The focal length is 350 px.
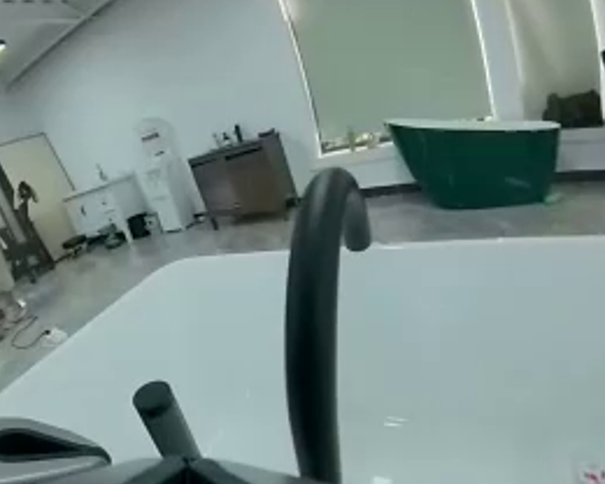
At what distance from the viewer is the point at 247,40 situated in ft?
10.55

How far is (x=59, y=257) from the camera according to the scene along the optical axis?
12.892 feet

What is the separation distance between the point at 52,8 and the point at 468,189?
4346 mm

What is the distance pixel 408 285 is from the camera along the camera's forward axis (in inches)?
33.13

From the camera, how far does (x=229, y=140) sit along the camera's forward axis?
363.5 centimetres

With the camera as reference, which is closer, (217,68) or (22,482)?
(22,482)

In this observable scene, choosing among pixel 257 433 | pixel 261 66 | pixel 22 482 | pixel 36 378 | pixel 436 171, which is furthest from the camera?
pixel 261 66

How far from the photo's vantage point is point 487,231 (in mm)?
2331

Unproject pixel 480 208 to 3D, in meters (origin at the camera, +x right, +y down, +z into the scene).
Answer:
(1.364, -0.266, 2.728)

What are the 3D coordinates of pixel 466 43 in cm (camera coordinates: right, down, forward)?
(149.4, -169.9, 292.9)

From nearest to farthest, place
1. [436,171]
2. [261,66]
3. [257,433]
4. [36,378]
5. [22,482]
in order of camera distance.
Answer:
1. [22,482]
2. [36,378]
3. [257,433]
4. [436,171]
5. [261,66]

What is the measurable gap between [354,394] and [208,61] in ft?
11.46

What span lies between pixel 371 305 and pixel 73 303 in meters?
2.56

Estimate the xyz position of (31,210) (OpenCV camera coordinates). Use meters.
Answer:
(-3.467, -0.506, 3.640)

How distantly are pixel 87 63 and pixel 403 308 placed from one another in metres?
4.56

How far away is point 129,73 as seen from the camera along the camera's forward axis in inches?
138.74

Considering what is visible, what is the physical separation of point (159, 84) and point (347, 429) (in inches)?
151.99

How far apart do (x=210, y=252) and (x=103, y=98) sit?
2.61 meters

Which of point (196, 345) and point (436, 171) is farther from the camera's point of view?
point (436, 171)

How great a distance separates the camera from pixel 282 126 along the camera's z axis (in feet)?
11.49

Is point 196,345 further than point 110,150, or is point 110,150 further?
point 110,150

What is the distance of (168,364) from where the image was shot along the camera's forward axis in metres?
0.85

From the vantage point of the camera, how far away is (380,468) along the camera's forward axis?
75.0cm
